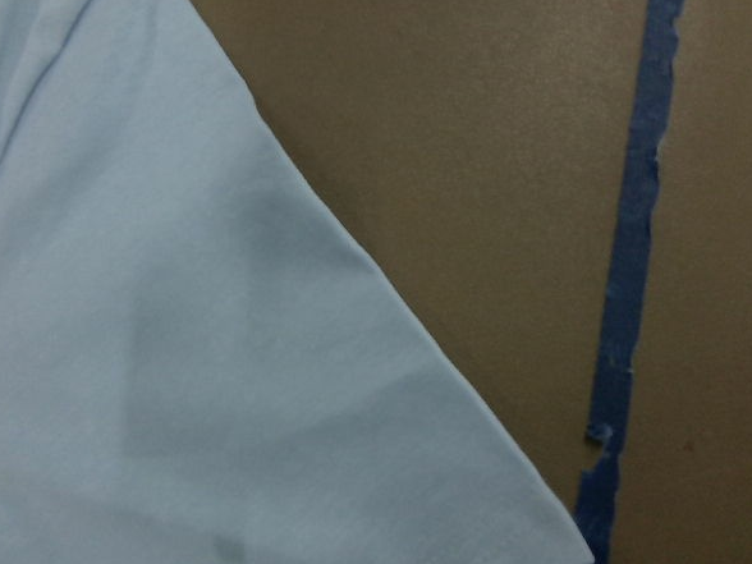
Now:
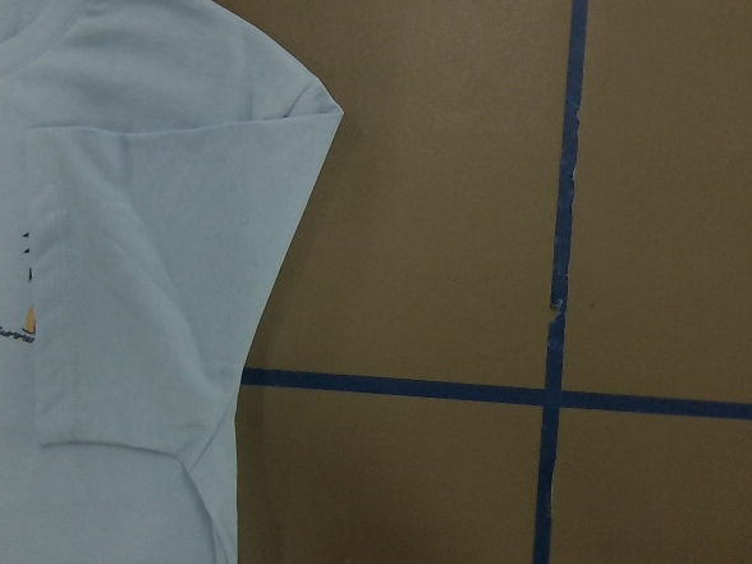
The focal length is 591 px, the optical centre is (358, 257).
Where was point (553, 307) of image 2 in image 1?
[592, 440]
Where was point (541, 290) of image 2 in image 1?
[566, 400]
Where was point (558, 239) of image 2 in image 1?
[613, 288]
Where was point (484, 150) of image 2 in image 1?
[462, 91]
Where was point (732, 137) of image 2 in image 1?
out of view
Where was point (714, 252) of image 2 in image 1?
out of view
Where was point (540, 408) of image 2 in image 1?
out of view
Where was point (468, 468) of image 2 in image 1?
out of view
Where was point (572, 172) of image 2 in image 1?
[655, 144]
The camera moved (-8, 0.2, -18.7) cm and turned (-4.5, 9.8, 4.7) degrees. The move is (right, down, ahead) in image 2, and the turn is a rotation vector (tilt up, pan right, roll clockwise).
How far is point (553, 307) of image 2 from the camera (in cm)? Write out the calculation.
Same point in image 1: (592, 440)
Lens distortion: small
Corrected for the turn = (592, 440) rotated by (4.5, -9.8, -4.7) degrees = (489, 368)
Shift in x = 489 - 553 = -64 px
Pixels from centre = 489 - 358 = 131 px
Depth = (focal length * move right - pixels from centre * move ahead) / shift = (591 * (-8) - 131 * (-18.7)) / (-64) = (-4728 - (-2449.7)) / (-64) = -2278.3 / (-64) = 35.6 cm
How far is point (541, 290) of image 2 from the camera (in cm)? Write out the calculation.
Same point in image 1: (566, 400)
Lens distortion: small
Corrected for the turn = (566, 400) rotated by (4.5, -9.8, -4.7) degrees = (464, 334)
Shift in x = 464 - 541 = -77 px
Pixels from centre = 464 - 358 = 106 px
Depth = (focal length * move right - pixels from centre * move ahead) / shift = (591 * (-8) - 106 * (-18.7)) / (-77) = (-4728 - (-1982.2)) / (-77) = -2745.8 / (-77) = 35.7 cm
